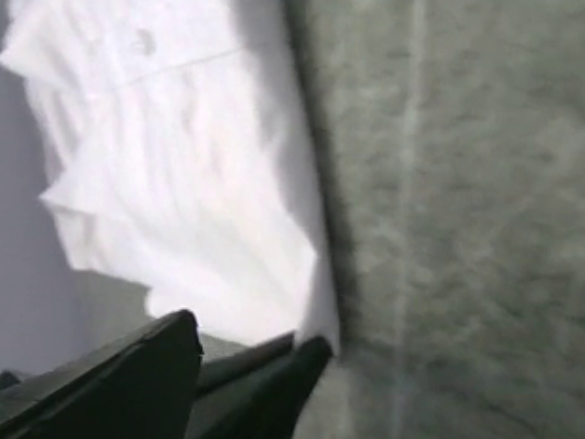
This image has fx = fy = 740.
Query: How far does the camera sit from the point at 454,164 in centimeters? Leave out the unit.
Result: 21.3
Query: Which is the closer of the two, the point at 68,19 or the point at 329,317?
Result: point at 329,317
Query: How far away from the viewer does the point at 184,261 sit in centimeters? Leave out the unit.
Result: 38.2
Query: For this image, determine the depth of the point at 507,23. Use centimeters. Leave out the unit.
Result: 18.1
Query: what depth is the point at 83,40 at
Use centimeters. Leave out the unit.
Result: 40.5
